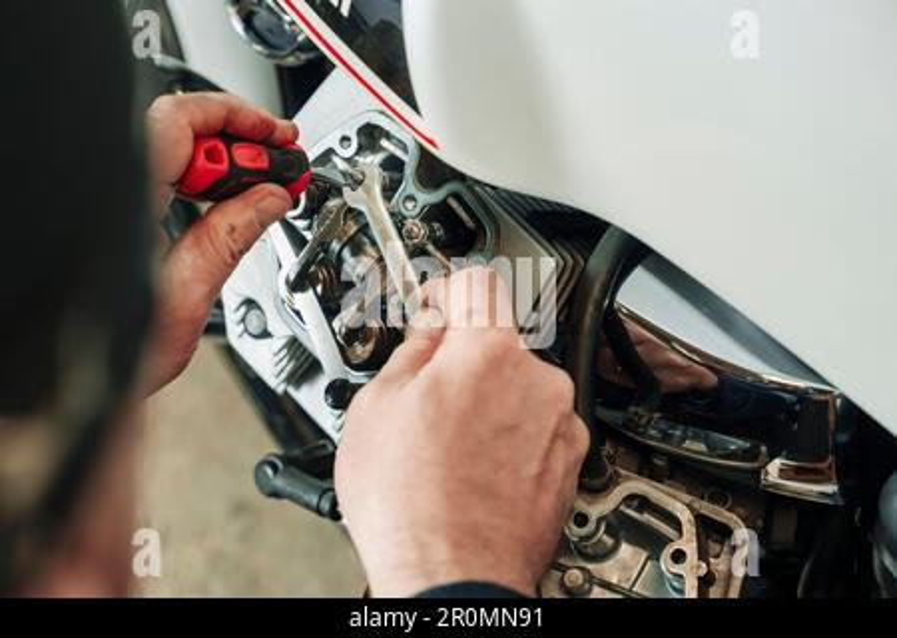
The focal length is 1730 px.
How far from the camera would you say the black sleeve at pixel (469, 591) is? 38.8 in, roughly.
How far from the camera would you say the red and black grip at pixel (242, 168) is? 44.1 in, roughly.
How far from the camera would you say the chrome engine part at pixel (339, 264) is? 47.3 in, roughly.
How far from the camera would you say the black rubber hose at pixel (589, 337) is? 44.8 in, roughly.
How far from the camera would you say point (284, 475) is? 51.4 in, roughly.
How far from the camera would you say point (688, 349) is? 44.8 in, roughly.
